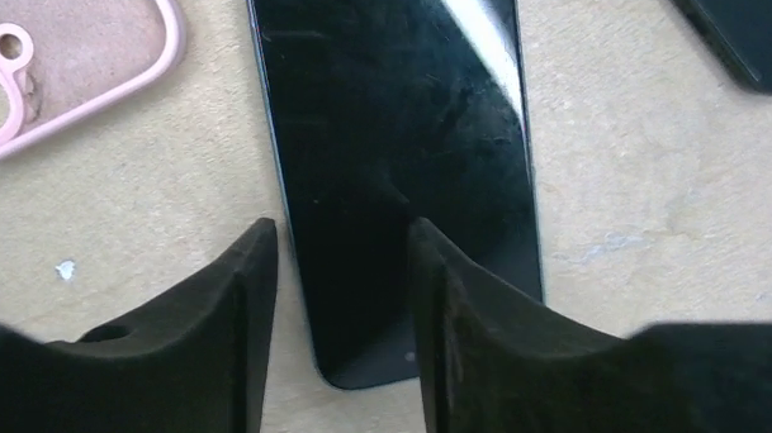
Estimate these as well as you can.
Question: From the camera, how far is the dark phone at (391, 100)? Give it in centimeters. A rough figure will do.
Answer: 15

Question: Looking at the image, is the dark phone at (391, 100) situated on the gripper's left or right?
Answer: right

